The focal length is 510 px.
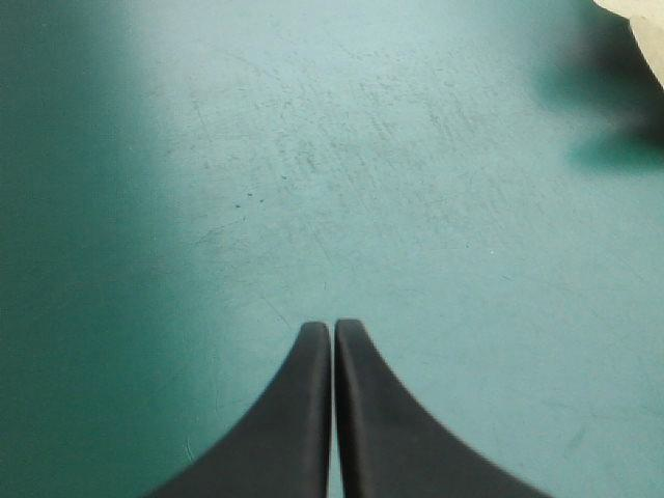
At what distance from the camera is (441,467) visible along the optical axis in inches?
2.50

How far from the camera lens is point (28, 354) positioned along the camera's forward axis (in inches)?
10.10

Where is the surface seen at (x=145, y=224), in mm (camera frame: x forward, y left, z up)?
(312, 110, -1)

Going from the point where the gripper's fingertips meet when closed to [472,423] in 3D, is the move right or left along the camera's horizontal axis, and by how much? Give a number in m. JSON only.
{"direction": "right", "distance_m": 0.068}

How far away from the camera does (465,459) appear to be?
6.6 cm

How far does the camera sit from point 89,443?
0.765ft

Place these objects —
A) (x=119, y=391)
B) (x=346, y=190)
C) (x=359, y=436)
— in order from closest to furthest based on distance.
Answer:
(x=359, y=436)
(x=119, y=391)
(x=346, y=190)

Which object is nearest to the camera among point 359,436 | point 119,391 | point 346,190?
point 359,436

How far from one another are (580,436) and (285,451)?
0.23 metres

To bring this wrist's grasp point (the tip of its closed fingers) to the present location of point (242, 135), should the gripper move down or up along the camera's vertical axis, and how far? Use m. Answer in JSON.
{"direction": "up", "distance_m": 0.095}

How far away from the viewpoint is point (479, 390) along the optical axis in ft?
0.85

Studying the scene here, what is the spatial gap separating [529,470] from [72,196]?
295 mm

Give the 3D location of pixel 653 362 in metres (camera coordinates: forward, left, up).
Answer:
(0.278, -0.174, -0.075)

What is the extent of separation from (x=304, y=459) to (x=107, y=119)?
0.35m

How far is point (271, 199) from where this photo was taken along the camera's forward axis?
331mm

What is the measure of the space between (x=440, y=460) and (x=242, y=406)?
0.20 m

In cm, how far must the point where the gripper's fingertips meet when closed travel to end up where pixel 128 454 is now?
16.1

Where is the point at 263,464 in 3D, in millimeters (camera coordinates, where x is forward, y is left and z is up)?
(65, 8, -30)

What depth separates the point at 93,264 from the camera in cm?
29.1

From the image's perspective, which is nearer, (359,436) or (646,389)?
(359,436)

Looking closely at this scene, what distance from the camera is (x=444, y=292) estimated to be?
296 mm

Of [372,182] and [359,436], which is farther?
[372,182]

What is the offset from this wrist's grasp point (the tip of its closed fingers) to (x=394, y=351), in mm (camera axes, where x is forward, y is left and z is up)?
(151, -34, -36)

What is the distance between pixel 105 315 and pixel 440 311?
0.18 meters

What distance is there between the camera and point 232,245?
1.004ft

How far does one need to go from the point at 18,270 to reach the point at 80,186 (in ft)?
0.22

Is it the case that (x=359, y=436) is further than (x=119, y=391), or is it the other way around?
(x=119, y=391)
